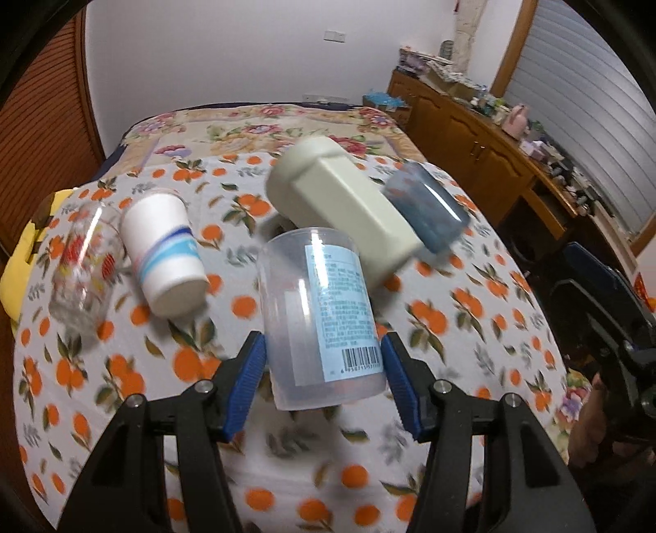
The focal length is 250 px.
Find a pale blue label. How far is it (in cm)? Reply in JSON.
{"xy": [322, 320], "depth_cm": 9.9}
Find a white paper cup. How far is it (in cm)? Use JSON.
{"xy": [166, 250], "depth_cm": 15.1}
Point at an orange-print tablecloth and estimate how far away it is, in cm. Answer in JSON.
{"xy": [472, 328], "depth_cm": 23.2}
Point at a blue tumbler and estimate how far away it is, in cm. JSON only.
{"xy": [427, 211], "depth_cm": 25.3}
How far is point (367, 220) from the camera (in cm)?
18.3
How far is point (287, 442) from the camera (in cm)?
14.5
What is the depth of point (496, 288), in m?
0.275
